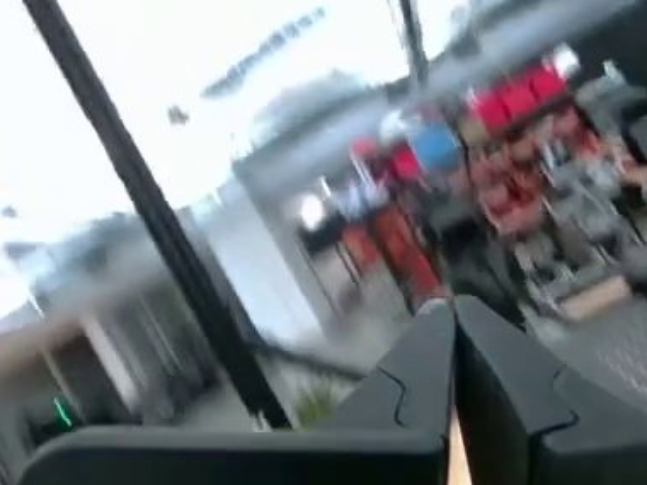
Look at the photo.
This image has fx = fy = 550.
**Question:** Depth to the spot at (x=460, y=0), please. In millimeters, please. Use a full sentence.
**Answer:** Looking through the camera, the spot at (x=460, y=0) is about 3616mm away.

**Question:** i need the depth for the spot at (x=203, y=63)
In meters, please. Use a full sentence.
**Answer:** In this image, the depth of the spot at (x=203, y=63) is roughly 3.68m.

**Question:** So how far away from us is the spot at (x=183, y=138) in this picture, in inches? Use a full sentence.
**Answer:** In camera coordinates, the spot at (x=183, y=138) has a depth of 153in.

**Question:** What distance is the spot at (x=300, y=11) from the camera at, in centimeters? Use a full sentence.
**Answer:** The spot at (x=300, y=11) lies at roughly 362cm from the camera.

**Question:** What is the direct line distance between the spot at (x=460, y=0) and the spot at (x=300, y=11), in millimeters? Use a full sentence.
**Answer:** The direct distance between the spot at (x=460, y=0) and the spot at (x=300, y=11) works out to 1082mm.

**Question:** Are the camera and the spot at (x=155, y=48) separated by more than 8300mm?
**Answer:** No

